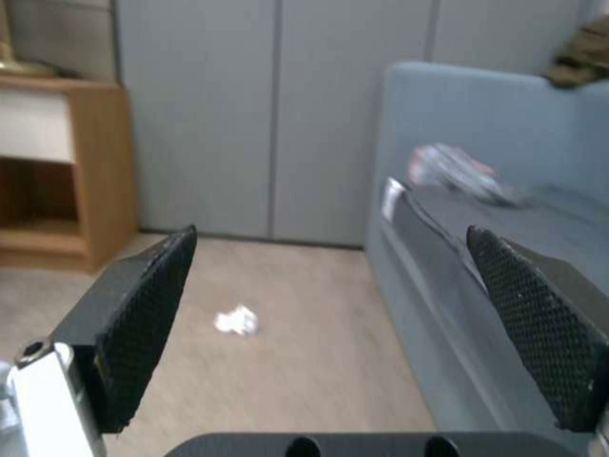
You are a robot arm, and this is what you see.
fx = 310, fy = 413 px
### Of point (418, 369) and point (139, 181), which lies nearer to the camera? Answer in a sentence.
The closer one is point (418, 369).

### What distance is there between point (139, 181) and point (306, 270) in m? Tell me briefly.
Straight line: 0.80 m.

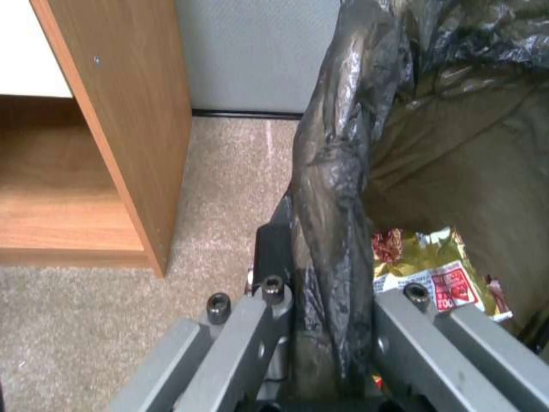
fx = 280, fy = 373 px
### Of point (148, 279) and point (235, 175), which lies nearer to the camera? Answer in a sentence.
The closer one is point (148, 279).

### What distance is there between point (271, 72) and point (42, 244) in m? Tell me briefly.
Straight line: 0.49 m.

